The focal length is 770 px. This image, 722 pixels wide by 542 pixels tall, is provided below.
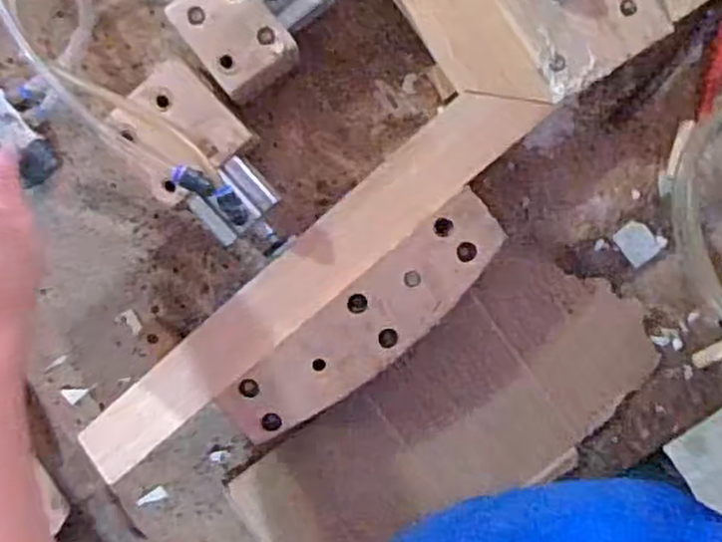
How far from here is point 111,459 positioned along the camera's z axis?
593mm

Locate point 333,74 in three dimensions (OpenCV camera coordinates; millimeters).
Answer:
(-22, -157, 614)

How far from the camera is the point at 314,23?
1.961ft

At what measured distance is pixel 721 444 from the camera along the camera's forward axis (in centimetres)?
147.8

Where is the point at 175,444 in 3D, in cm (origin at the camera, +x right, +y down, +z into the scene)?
(-15.6, 14.6, 64.5)

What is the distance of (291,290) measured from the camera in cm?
57.9

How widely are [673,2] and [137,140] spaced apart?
40.4 cm

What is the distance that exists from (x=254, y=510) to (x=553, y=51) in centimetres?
43.7

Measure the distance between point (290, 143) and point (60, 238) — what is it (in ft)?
0.668

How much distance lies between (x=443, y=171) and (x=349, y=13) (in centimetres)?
14.9

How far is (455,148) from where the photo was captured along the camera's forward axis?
1.895 feet

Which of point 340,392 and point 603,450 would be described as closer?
point 340,392

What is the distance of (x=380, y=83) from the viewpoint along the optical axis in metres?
0.623

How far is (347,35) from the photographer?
60.8cm

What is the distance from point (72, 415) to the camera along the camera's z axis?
2.104 feet

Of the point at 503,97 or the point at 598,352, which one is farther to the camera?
the point at 598,352

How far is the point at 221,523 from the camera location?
0.650 m

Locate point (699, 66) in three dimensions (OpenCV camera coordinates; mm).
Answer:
(274, -166, 623)

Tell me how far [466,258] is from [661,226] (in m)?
0.187

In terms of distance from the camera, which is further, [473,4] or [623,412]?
[623,412]

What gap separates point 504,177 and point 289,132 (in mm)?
179
